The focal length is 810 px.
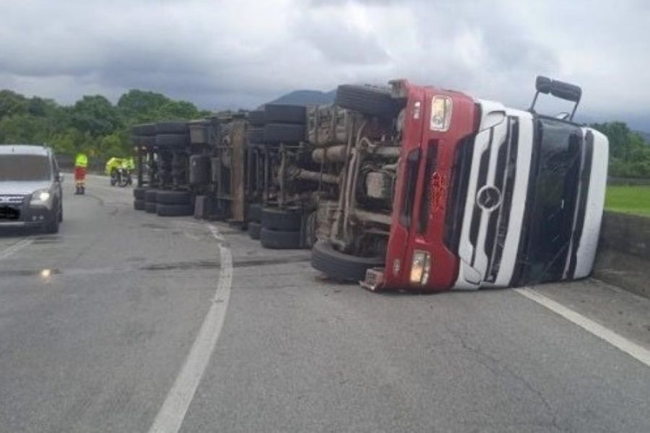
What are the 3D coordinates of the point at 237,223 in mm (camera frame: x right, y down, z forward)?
(-1802, 141, 16688)

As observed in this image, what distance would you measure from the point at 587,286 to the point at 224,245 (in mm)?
6665

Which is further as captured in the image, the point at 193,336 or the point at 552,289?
the point at 552,289

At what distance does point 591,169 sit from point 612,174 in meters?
61.1

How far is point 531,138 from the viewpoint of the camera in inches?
326

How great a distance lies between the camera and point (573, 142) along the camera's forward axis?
341 inches

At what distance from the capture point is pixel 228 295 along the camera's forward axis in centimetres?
872

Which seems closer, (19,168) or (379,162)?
(379,162)

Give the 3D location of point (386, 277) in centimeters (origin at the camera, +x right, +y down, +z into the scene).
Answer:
(63, 62, 831)

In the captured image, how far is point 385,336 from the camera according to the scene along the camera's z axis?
6664 millimetres

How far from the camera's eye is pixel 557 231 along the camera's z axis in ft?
28.4

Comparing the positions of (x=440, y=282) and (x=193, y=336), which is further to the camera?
(x=440, y=282)

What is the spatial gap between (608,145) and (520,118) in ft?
4.76

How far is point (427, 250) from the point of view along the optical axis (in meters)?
8.12

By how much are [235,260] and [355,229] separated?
115 inches

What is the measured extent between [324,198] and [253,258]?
5.07ft

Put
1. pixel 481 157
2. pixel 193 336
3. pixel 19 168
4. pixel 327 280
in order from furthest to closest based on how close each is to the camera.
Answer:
pixel 19 168 > pixel 327 280 > pixel 481 157 > pixel 193 336

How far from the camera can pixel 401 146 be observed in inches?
326

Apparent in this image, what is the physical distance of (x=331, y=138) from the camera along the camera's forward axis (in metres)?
10.9

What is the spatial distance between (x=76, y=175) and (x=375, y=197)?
89.5 feet

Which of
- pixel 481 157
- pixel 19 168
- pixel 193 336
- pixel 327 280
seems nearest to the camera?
pixel 193 336

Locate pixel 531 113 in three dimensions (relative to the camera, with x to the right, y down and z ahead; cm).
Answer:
(224, -111, 880)

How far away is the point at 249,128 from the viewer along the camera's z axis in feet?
49.1
